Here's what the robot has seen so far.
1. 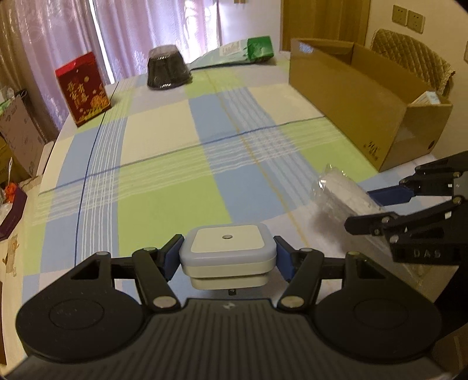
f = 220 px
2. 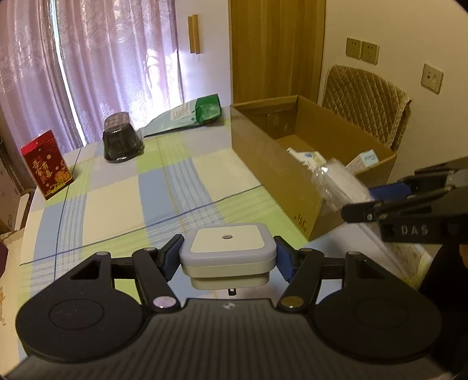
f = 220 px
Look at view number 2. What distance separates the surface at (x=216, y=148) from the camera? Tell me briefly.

The surface at (x=216, y=148) sits 0.585 meters from the camera.

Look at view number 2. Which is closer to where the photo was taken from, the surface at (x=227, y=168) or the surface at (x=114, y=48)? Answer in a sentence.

Of the surface at (x=227, y=168) and the surface at (x=114, y=48), the one in front from the camera's view is the surface at (x=227, y=168).

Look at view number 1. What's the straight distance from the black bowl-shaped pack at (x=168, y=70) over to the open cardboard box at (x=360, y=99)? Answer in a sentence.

The actual distance between the black bowl-shaped pack at (x=168, y=70) and the open cardboard box at (x=360, y=99) is close to 0.448 meters.

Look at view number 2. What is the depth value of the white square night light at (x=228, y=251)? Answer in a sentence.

The white square night light at (x=228, y=251) lies at roughly 0.120 meters from the camera.

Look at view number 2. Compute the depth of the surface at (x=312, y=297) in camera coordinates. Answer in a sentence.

The camera sees the surface at (x=312, y=297) at a depth of 0.063 meters.

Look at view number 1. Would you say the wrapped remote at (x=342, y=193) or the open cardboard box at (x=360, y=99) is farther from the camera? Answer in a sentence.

Between the wrapped remote at (x=342, y=193) and the open cardboard box at (x=360, y=99), the one lying at greater depth is the open cardboard box.

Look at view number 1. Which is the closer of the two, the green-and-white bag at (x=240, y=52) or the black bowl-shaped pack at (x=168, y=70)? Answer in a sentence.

Comparing how far the green-and-white bag at (x=240, y=52) and the black bowl-shaped pack at (x=168, y=70) are from the camera, the nearer is the black bowl-shaped pack.

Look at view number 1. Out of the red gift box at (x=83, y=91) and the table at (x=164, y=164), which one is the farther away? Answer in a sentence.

Ranking the red gift box at (x=83, y=91) and the table at (x=164, y=164) by depth, the farther comes out as the red gift box.

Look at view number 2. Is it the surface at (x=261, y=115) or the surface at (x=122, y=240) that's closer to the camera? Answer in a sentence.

In the depth comparison of the surface at (x=261, y=115) and the surface at (x=122, y=240), the closer one is the surface at (x=122, y=240).

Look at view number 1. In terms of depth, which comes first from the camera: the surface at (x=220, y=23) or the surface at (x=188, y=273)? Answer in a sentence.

Between the surface at (x=220, y=23) and the surface at (x=188, y=273), the one closer to the camera is the surface at (x=188, y=273).

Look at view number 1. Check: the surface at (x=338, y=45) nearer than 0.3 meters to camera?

no

